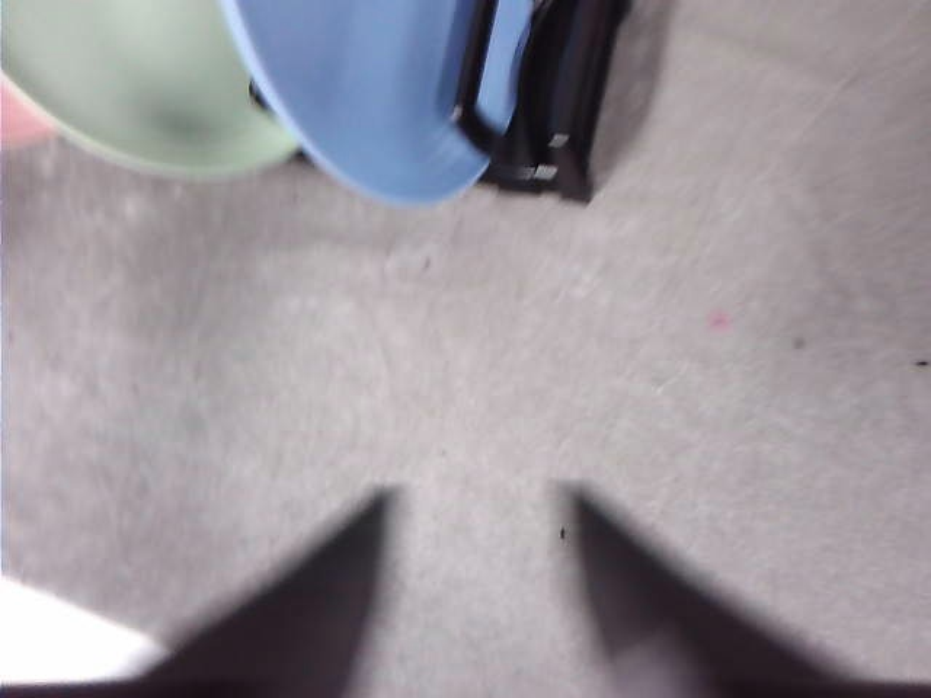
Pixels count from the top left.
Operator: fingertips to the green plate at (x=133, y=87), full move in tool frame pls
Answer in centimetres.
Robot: left 17.7 cm, then up 7.4 cm, then forward 26.0 cm
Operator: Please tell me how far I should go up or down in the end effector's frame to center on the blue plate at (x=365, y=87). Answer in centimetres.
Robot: up 7.4 cm
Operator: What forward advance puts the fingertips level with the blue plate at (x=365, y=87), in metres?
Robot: 0.183 m
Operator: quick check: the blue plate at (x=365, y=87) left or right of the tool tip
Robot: left
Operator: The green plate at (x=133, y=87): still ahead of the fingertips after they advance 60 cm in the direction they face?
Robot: no
